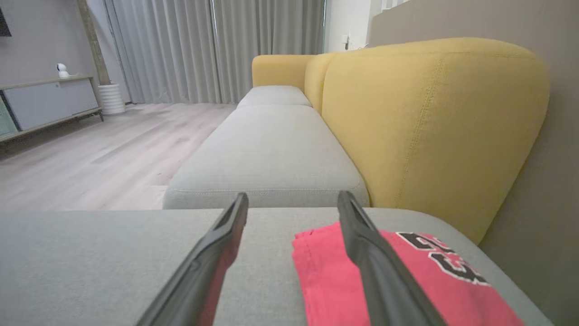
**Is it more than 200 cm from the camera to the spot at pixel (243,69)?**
yes

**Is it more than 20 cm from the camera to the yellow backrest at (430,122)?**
yes

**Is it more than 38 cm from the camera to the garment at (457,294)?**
no

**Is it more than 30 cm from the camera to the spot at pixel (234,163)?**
yes

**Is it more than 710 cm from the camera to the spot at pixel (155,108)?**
no

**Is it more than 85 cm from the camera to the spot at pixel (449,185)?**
no

